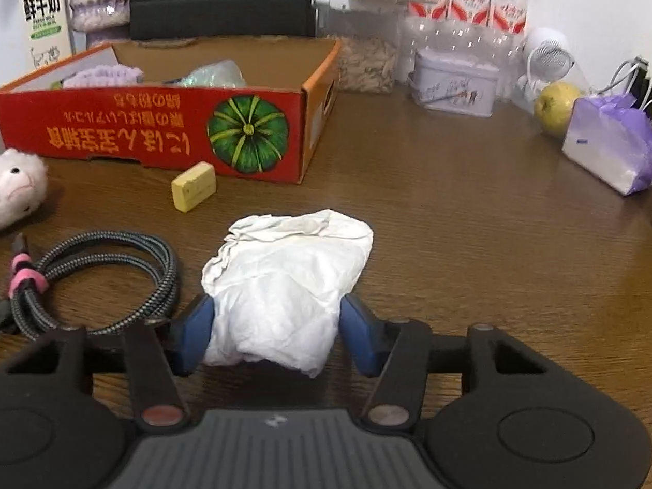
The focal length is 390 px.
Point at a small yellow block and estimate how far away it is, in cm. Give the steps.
Location: (194, 184)
Edge pixels: (172, 200), (215, 173)
Size in the image = sqrt((215 - 172)^2 + (200 - 173)^2) = 51 px
Actual size: about 3.4 cm
Distance = focal length * actual size / size in the image = 390 * 3.4 / 51 = 26.0 cm
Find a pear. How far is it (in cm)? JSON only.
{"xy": [556, 107], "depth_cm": 35.0}
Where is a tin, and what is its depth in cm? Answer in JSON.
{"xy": [454, 89], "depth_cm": 41.3}
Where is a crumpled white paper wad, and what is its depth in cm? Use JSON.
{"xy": [291, 284], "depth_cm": 13.3}
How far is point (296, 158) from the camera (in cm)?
26.3
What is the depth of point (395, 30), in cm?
42.2
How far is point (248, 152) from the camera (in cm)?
26.8
